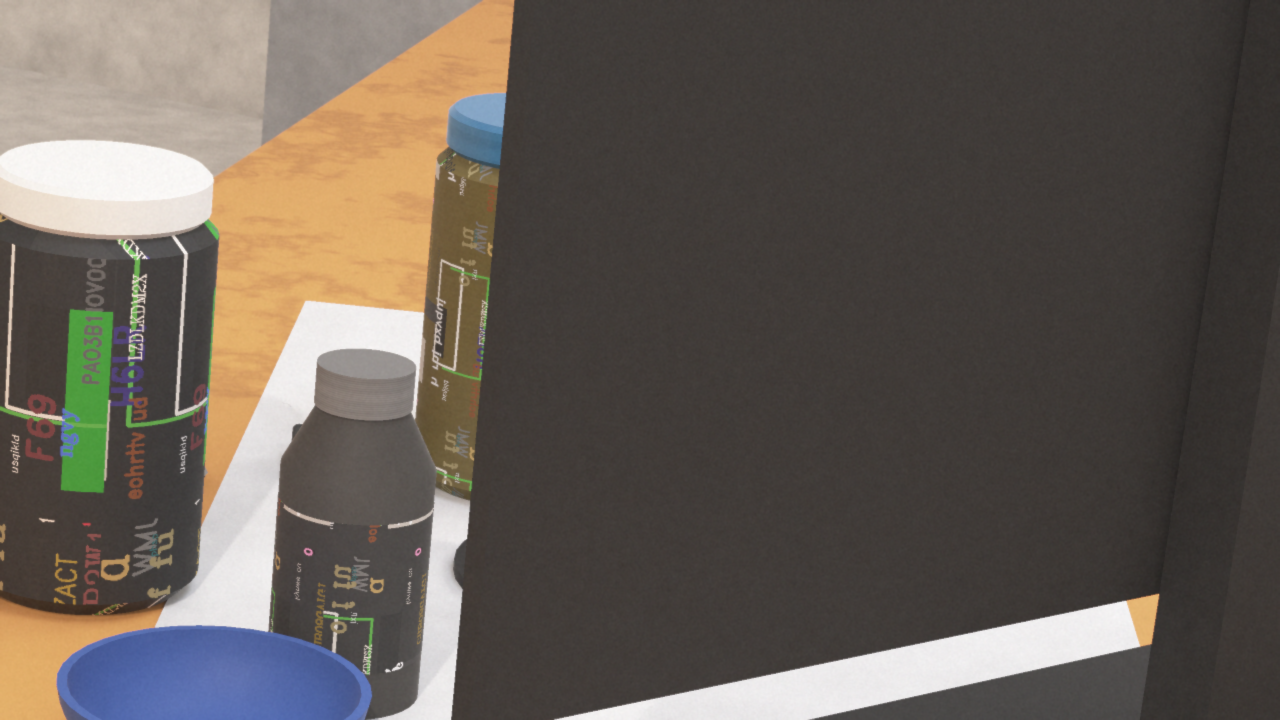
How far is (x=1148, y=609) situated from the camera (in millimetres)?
1170

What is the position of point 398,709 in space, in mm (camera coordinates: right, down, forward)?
(-74, 107, 1017)

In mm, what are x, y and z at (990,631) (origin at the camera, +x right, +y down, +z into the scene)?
(120, 93, 1133)

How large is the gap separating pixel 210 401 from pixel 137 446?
0.784 feet

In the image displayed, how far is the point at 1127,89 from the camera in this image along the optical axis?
2.935 ft

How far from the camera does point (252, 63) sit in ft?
17.095

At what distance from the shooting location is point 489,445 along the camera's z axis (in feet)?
2.620

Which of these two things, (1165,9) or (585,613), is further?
(1165,9)

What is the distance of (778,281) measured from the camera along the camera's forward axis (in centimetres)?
83.7

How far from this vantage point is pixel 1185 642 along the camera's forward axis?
0.957 metres

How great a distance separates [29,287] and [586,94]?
1.015 ft

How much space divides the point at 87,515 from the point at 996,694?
11.55 inches

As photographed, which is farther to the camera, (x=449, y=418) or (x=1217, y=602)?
(x=449, y=418)

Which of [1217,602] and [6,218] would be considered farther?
[6,218]

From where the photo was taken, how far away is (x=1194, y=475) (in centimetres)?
94.7

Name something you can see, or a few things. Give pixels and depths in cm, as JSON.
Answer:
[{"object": "jar", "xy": [103, 373], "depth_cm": 103.8}]

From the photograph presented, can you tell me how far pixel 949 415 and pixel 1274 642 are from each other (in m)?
0.141

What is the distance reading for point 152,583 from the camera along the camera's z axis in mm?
1069
